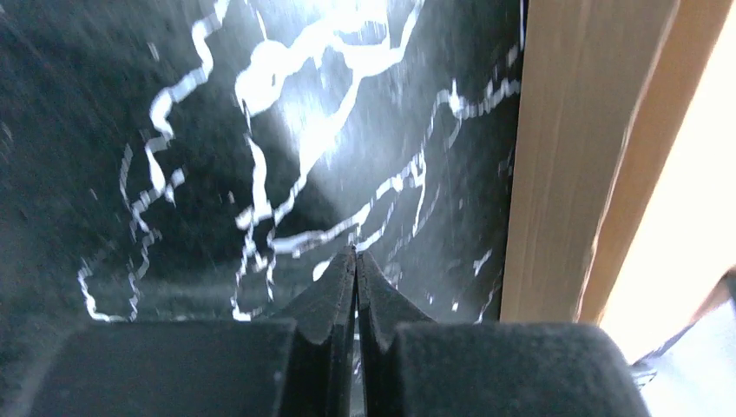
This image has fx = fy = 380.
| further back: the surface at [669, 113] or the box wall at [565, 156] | The box wall at [565, 156] |
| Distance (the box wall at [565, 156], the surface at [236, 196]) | 12.3 cm |
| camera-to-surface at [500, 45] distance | 13.8 cm |
